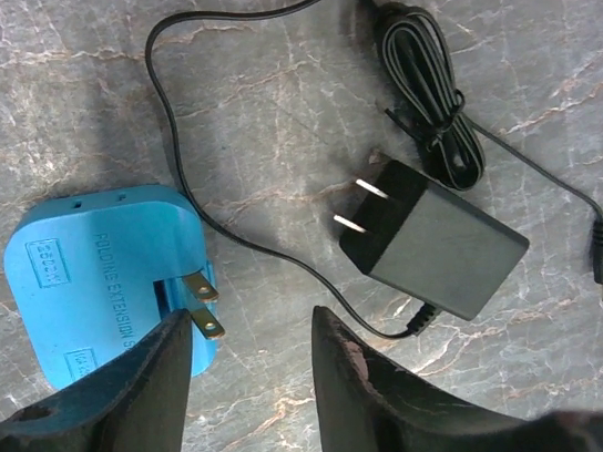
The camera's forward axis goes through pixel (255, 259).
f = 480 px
[request] What are the camera-frame x, y, z coordinates of the blue plug, in m? The axes are x right, y down, z forward.
[reply] (-0.043, 0.001, 0.138)
[request] State the position of the black adapter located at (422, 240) relative to the fingertips of the gripper as x, y, z values in m, with the camera axes being x right, y down, z forward.
[reply] (0.053, -0.024, -0.003)
